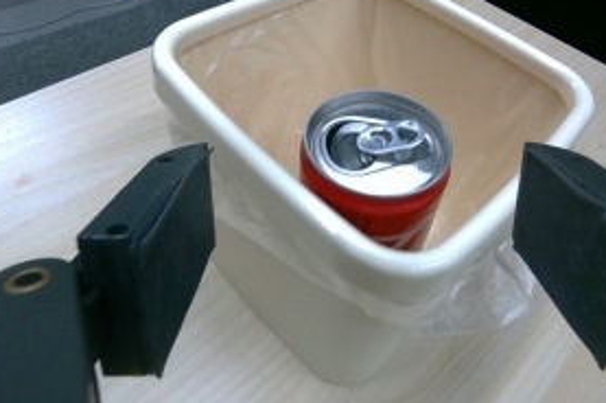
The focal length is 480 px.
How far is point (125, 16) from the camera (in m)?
1.54
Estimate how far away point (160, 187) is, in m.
0.08
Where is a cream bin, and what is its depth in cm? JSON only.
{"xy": [197, 40], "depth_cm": 21.9}
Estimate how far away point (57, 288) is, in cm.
6.2
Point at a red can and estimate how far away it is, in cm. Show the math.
Location: (375, 167)
Opposite edges: (305, 136), (443, 190)
Span in the image = √((443 − 305)² + (190 − 136)²) = 148 px
True span ≈ 5.2 cm
Depth = focal length × true span / span in the image = 480 × 5.2 / 148 = 16.9 cm
